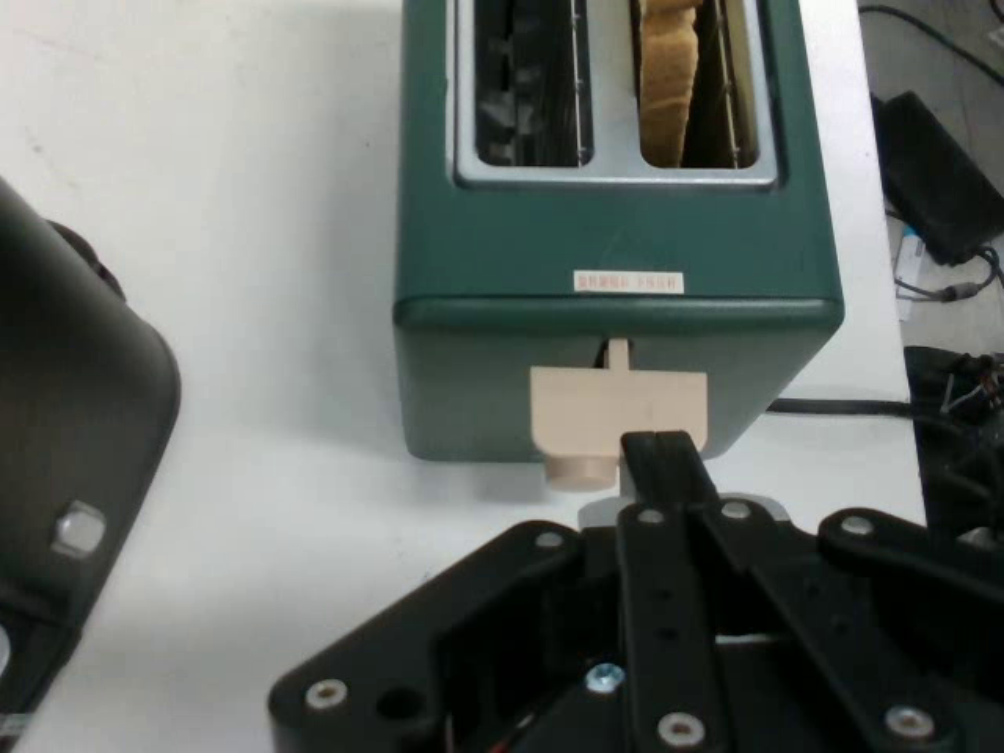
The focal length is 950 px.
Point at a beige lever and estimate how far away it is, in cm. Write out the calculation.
Position in the image: (584, 408)
Edge pixels: (533, 440), (706, 379)
Apparent size = √((706 − 533)² + (440 − 379)²) = 183 px
Real size ≈ 5.1 cm
Distance from the camera = focal length × real size / apparent size = 950 × 5.1 / 183 = 26.5 cm
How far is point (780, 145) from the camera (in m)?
0.28
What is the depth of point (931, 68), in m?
1.16
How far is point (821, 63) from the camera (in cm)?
48.0
